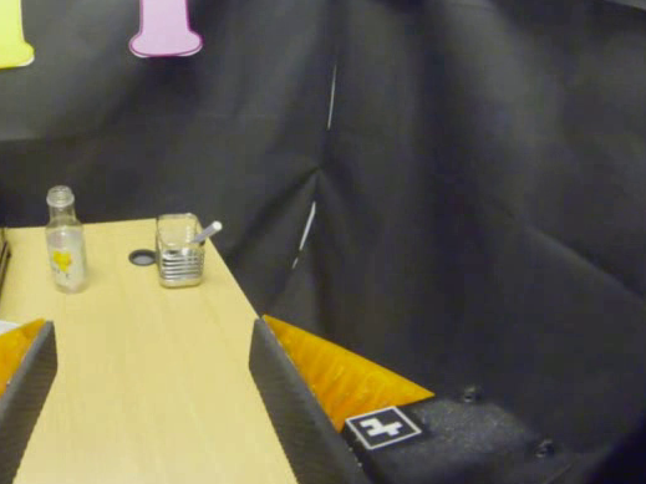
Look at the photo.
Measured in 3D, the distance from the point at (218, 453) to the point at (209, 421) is 5.1 centimetres.
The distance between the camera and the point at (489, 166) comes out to 64.7 centimetres.
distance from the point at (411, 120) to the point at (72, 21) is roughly 74.2 centimetres
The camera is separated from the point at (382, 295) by 91.9 centimetres.
